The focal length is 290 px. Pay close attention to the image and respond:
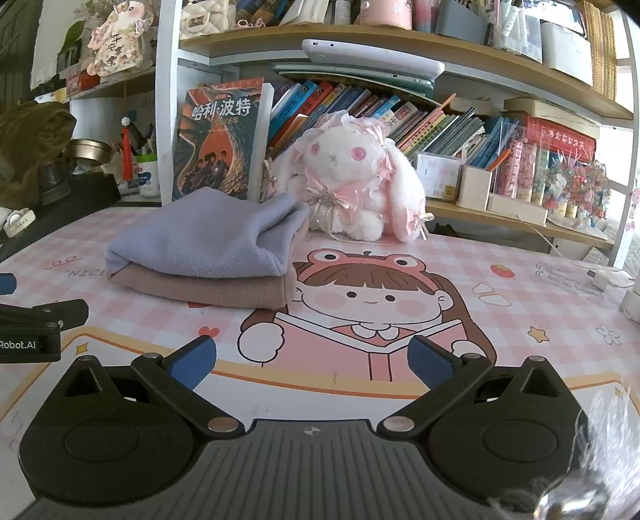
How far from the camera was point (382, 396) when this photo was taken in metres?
0.17

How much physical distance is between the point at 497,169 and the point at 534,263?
0.598ft

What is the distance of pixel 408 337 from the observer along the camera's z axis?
224 mm

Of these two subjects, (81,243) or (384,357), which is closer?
(384,357)

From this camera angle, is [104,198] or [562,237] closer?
[562,237]

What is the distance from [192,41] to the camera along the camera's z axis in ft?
1.31

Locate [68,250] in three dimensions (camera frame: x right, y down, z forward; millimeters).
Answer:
(-369, -25, 347)

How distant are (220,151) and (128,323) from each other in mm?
318

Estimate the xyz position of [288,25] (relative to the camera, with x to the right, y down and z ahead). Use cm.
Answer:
(-3.4, -38.9, 36.7)

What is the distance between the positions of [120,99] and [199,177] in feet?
2.09

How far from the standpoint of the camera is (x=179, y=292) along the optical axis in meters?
0.25

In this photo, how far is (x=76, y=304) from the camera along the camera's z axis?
0.504 feet

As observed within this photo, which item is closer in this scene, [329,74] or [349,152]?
[349,152]

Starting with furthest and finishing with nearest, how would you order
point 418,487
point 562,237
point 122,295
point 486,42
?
point 562,237 → point 486,42 → point 122,295 → point 418,487

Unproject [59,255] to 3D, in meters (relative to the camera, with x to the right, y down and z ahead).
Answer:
(-0.378, -0.017, 0.333)

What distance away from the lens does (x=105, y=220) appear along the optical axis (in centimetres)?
47.5

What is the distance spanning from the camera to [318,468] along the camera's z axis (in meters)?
0.04

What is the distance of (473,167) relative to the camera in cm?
44.5

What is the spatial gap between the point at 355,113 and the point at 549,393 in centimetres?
51.4

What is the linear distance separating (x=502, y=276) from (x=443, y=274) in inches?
3.57

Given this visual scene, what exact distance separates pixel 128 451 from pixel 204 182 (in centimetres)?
47.1

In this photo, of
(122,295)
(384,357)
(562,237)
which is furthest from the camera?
(562,237)

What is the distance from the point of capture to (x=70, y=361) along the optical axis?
16.8 centimetres
